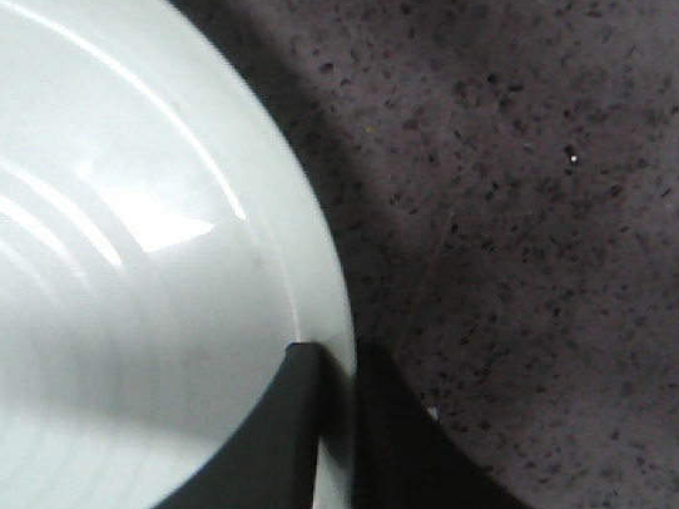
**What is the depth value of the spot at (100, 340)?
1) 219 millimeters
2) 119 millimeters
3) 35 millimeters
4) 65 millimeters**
2

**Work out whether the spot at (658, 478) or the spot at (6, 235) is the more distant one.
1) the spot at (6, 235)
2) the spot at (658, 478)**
2

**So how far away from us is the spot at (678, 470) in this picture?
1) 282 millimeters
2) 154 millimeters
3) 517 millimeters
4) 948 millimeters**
2

